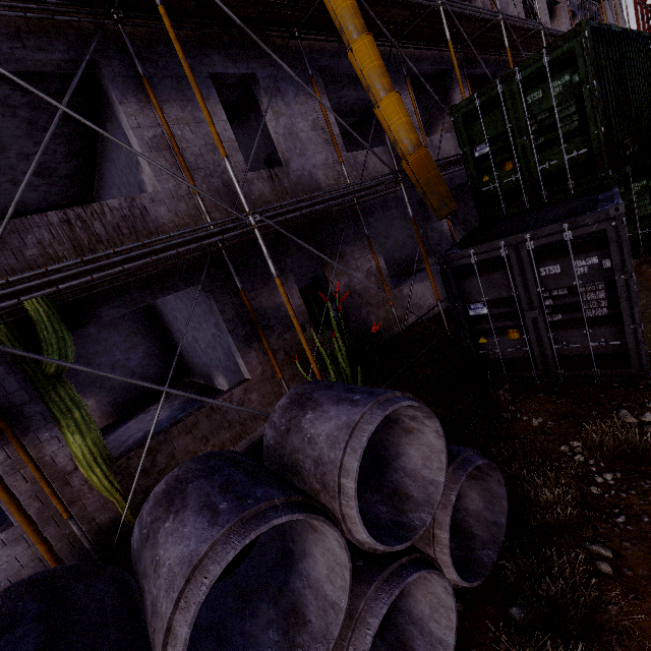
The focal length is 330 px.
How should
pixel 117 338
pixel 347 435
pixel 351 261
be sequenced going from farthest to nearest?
1. pixel 117 338
2. pixel 351 261
3. pixel 347 435

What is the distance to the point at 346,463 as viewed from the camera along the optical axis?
232 cm

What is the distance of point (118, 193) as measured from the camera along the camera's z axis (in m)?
9.42

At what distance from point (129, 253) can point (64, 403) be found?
2741mm

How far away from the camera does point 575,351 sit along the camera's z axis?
5031 millimetres

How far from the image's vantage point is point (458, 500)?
384 centimetres

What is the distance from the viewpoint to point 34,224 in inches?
193

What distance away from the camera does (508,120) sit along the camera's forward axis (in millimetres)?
6469

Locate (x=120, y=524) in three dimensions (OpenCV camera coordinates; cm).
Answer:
(-329, 320, 523)

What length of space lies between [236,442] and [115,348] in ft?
27.4

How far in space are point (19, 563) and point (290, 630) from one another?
488 centimetres

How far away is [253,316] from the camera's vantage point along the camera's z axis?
22.0 feet

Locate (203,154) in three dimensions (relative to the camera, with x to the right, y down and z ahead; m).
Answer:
(-2.43, -3.42, 6.50)

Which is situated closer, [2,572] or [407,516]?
[407,516]

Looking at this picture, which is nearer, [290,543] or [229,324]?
[290,543]

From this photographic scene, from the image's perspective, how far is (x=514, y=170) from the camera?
6758 mm

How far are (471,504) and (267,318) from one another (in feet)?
16.5

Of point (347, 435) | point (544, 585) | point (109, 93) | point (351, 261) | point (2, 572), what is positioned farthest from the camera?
point (351, 261)

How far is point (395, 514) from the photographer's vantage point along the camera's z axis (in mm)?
2893

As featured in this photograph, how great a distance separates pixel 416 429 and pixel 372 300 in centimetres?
629

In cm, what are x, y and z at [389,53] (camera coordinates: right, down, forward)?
(197, -842, 1007)

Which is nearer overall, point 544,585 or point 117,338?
point 544,585

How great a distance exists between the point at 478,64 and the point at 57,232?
16401mm
